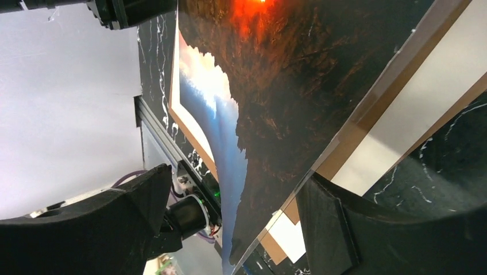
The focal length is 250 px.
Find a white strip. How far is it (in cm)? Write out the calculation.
Position in the image: (452, 69)
Opposite edges: (404, 87), (440, 116)
Span in pixels = sqrt((440 - 404)^2 + (116 - 87)^2) = 46 px
True span ≈ 2.5 cm
Depth = focal length * true span / span in pixels = 250 * 2.5 / 46 = 13.6 cm
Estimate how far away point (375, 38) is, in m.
0.146
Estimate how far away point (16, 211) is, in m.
0.557
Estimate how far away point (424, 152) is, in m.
0.149
